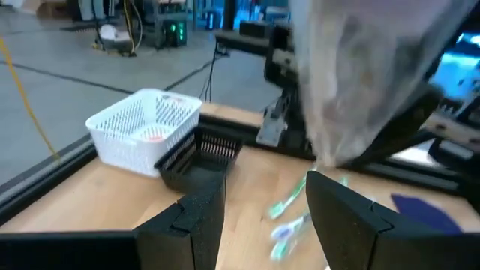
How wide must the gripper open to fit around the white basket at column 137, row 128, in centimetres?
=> 16 centimetres wide.
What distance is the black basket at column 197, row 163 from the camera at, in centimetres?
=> Around 48 centimetres.
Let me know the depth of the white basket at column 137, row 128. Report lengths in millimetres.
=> Depth: 543 millimetres.
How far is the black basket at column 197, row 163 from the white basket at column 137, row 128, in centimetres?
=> They're about 17 centimetres apart.
